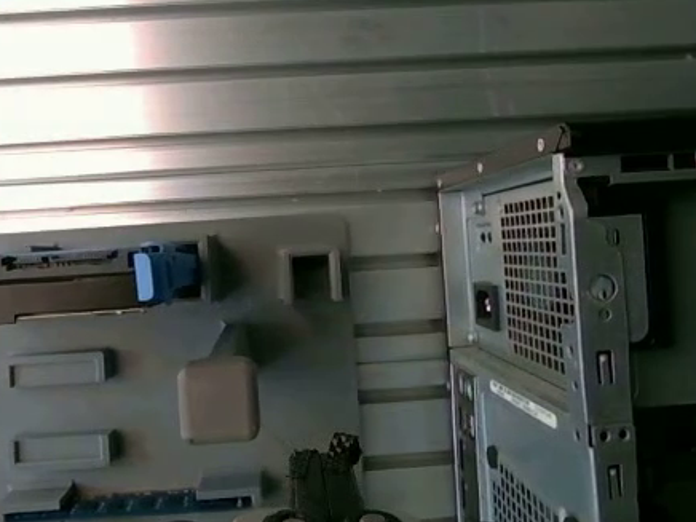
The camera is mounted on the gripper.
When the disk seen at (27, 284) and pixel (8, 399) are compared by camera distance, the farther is pixel (8, 399).
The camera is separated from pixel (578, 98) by 39.3 cm.
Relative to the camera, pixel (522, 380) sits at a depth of 28.6 cm.
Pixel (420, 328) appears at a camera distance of 38.4 cm.
